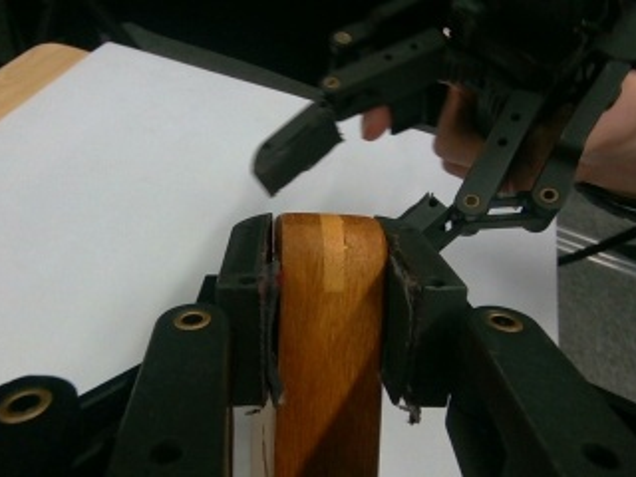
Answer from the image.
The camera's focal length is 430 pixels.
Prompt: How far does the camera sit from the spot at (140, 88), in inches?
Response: Along the camera's viewing axis, the spot at (140, 88) is 16.7in out.

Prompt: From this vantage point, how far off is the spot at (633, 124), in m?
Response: The distance between the lens and the spot at (633, 124) is 0.190m.

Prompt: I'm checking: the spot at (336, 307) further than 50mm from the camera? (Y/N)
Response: Y

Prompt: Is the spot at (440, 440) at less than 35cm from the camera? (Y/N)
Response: Y

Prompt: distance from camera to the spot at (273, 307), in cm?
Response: Seen from the camera, the spot at (273, 307) lies at a depth of 8.3cm.

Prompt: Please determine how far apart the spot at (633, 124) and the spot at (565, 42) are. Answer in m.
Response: The real-world distance between the spot at (633, 124) and the spot at (565, 42) is approximately 0.064m.

